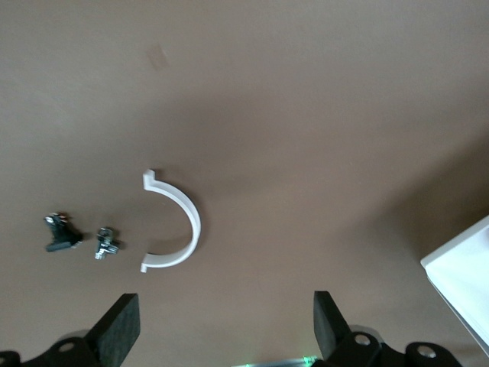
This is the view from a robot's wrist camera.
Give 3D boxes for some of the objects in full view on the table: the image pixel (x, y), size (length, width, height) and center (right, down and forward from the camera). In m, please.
black metal fitting: [65, 235]; [0.063, 0.055, 0.022]; [-0.323, 0.083, 0.512] m

